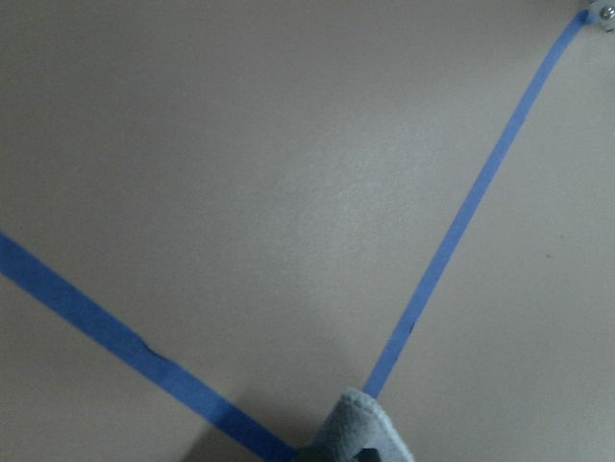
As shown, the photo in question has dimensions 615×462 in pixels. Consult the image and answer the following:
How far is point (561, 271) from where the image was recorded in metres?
0.286

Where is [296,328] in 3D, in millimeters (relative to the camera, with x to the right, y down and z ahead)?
(-5, 42, 197)

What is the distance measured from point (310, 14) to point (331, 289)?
0.428ft

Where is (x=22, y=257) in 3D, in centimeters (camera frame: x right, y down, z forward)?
(-9.7, 0.8, 15.1)

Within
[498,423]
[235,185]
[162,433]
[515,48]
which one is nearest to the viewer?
[162,433]

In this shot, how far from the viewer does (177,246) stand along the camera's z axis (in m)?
0.176

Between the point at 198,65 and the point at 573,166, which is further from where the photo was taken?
the point at 573,166

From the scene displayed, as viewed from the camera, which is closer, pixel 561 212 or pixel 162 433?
pixel 162 433

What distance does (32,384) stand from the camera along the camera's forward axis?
15.0 centimetres

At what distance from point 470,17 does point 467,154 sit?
8.4 centimetres

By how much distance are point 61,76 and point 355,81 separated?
0.425 feet

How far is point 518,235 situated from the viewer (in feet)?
0.884

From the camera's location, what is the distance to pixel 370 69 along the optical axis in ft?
0.745

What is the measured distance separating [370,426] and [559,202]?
0.209 metres

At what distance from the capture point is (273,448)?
7.37 inches

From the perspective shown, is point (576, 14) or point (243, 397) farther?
point (576, 14)

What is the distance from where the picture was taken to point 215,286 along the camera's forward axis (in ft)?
0.595

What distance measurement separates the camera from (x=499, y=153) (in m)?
0.268

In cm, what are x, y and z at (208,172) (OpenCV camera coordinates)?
(-4.1, -2.5, 18.4)

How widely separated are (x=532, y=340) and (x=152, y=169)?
23.6 cm

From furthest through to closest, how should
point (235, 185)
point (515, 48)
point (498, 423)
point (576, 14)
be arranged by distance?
point (576, 14), point (515, 48), point (498, 423), point (235, 185)

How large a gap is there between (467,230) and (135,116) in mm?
180

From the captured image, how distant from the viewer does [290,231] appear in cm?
19.9
